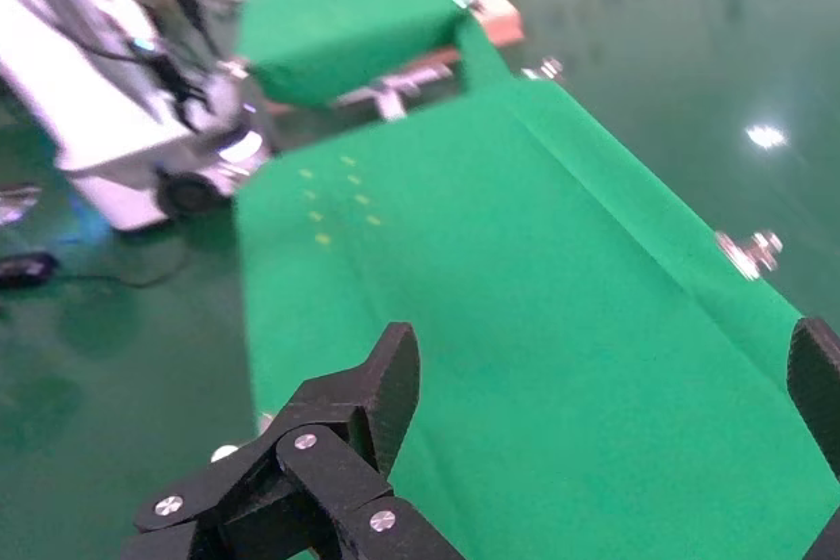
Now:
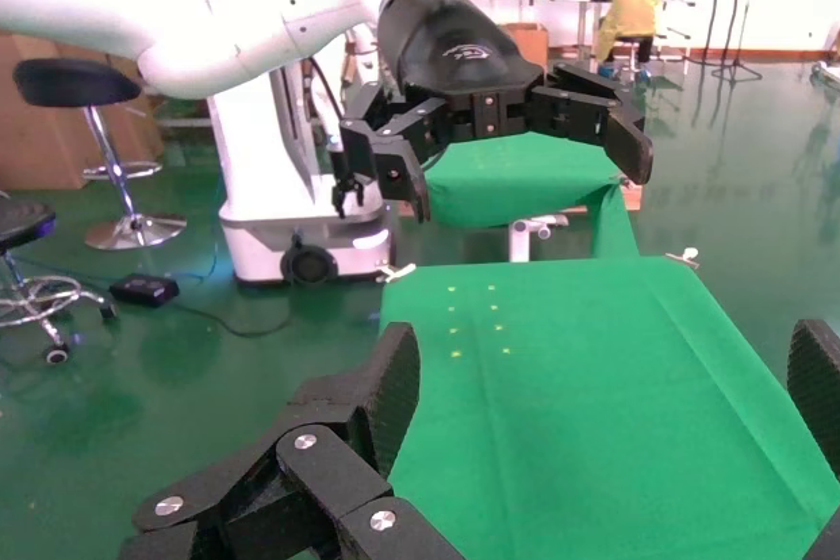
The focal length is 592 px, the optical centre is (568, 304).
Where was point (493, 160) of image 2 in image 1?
[326, 20]
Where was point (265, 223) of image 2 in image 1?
[116, 163]
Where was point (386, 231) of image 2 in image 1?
[255, 135]
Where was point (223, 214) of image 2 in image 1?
[64, 166]
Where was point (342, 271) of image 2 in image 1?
[225, 190]
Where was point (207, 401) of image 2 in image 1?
[132, 360]
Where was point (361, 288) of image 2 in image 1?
hidden
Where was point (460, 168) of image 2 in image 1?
[292, 39]
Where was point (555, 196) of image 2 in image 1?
[408, 43]
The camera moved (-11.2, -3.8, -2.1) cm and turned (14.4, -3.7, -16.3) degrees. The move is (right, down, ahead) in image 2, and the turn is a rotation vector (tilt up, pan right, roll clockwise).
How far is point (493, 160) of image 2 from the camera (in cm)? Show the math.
In image 1: (326, 20)
Lens distortion: small
Without the rotation = (326, 20) rotated by (-14.4, 3.7, 16.3) degrees = (448, 145)
Parallax in x = 448 - 493 = -45 px
Pixels from centre = 448 - 568 = -120 px
Depth = (focal length × move right - pixels from centre × move ahead) / parallax = (592 × (-11.2) - (-120) × (-2.1)) / (-45) = (-6630.4 - 252) / (-45) = -6882.4 / (-45) = 152.9 cm
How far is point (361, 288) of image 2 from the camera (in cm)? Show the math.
In image 1: hidden, so can't triangulate
Estimated depth ≈ 191.2 cm
